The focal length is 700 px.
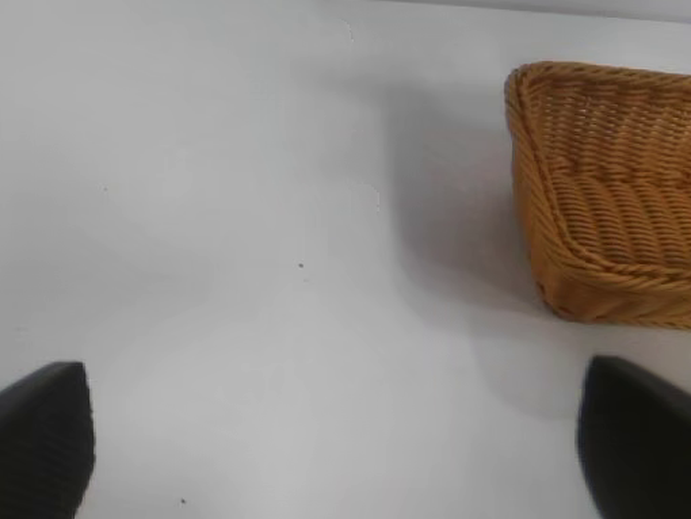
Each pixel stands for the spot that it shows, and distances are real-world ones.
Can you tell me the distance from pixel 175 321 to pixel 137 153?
0.154 metres

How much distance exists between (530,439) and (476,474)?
4.2cm

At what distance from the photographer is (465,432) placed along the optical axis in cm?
40.5

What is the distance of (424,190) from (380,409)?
18.9cm

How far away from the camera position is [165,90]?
22.29 inches

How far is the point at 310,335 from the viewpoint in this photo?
43.5 centimetres

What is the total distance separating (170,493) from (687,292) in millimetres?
291

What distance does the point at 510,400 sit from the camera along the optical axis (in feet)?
1.386

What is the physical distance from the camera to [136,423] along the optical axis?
0.386 metres

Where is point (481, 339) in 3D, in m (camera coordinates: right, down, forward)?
(0.087, 0.051, 0.448)

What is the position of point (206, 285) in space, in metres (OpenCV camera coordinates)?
(-0.089, 0.017, 0.450)

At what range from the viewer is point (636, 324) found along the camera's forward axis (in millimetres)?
443

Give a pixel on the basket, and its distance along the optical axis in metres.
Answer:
[633, 214], 0.515 metres

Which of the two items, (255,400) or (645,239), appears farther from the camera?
(645,239)

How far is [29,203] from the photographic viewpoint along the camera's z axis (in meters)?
0.476

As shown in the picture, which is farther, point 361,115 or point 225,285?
point 361,115

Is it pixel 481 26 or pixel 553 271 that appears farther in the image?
pixel 481 26

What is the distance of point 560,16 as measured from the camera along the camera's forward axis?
2.315ft
